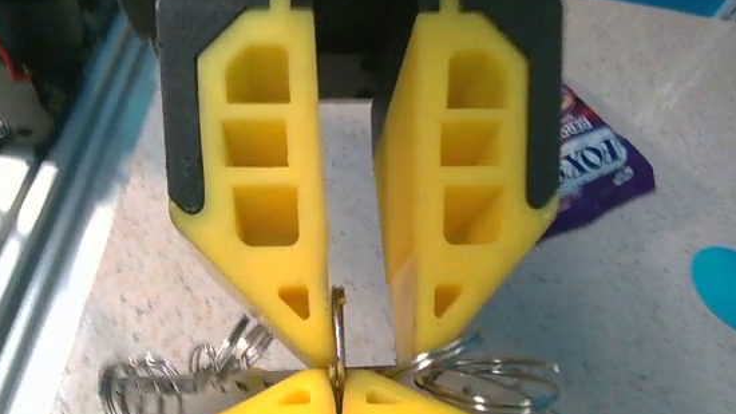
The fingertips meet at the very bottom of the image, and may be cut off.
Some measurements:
| the crinkled purple snack wrapper near column 593, row 165 left/right of gripper | right |
| end effector to the crinkled purple snack wrapper near column 593, row 165 axial | 30.7 cm |
